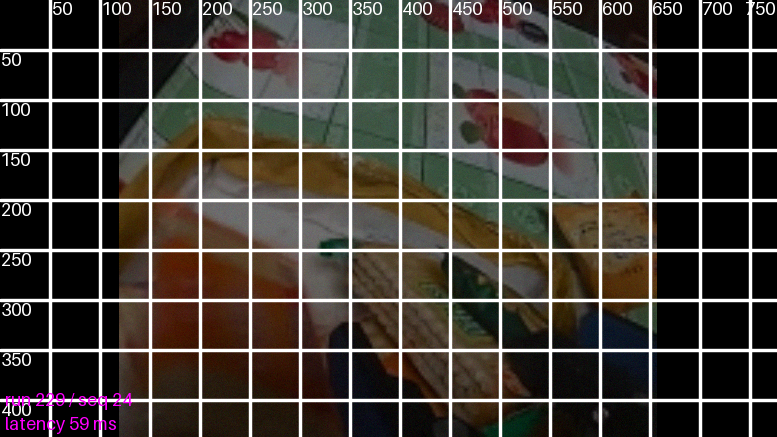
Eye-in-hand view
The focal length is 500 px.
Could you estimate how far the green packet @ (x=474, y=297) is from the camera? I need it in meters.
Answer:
0.175 metres
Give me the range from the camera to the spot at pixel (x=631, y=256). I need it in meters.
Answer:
0.276 metres
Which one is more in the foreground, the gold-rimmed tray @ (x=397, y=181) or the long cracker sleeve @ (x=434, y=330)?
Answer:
the long cracker sleeve
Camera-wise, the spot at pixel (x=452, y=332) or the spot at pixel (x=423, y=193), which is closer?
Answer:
the spot at pixel (x=452, y=332)
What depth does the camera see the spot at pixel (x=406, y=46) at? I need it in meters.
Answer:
0.388 metres
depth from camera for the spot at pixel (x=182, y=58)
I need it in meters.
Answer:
0.278 metres
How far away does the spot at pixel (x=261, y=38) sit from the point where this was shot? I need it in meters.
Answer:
0.342 metres
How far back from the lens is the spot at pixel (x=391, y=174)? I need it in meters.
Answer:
0.222 metres
